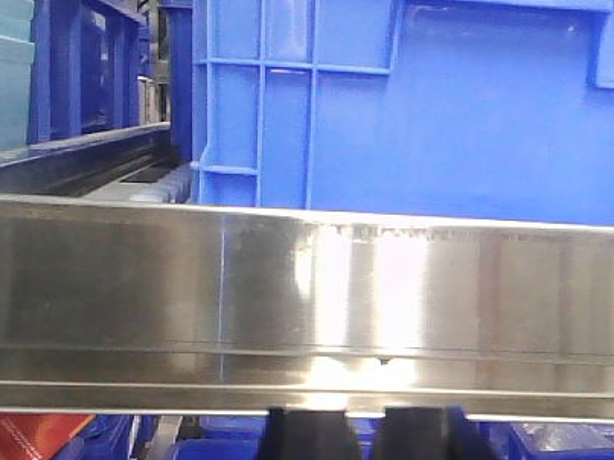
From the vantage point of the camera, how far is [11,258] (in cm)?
33.7

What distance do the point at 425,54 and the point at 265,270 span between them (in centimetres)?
14.2

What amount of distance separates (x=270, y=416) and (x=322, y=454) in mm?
16

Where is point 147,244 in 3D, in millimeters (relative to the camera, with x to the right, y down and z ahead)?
(-70, 6, 338)

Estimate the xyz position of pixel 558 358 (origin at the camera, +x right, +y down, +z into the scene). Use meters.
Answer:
(0.122, 0.062, 0.358)

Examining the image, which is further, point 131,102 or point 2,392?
point 131,102

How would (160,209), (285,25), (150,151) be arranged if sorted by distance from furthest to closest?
(150,151) → (285,25) → (160,209)

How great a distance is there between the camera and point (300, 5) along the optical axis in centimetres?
38.2

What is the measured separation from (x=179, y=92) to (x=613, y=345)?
593 mm

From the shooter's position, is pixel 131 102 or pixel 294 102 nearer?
pixel 294 102

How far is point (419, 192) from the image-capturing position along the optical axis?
0.405 m

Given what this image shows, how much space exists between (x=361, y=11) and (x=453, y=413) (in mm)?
306

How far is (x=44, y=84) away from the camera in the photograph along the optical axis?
65.8 cm

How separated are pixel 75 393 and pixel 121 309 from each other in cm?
4.6

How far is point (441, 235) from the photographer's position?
1.124 feet

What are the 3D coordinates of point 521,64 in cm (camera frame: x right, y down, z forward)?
(11.2, -8.6, 39.1)

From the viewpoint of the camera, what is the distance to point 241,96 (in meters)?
0.390

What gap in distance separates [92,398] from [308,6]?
8.46 inches

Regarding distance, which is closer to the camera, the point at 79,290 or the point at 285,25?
the point at 79,290

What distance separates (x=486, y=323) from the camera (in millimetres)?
352

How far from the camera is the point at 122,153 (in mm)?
794

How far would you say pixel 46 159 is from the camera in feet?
1.741

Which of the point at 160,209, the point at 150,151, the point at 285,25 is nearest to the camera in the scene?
the point at 160,209
